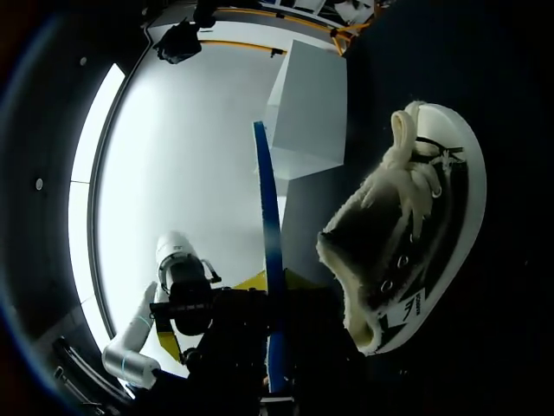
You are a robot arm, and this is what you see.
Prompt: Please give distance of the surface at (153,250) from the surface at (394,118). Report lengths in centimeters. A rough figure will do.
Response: 185 cm

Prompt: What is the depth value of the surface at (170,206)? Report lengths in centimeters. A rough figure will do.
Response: 140 cm

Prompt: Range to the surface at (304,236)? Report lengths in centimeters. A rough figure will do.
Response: 47 cm

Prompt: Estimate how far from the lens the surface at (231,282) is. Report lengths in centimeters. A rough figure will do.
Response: 151 cm

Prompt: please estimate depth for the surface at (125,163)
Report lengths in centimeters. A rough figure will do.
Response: 128 cm

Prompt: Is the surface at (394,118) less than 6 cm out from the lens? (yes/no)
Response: No

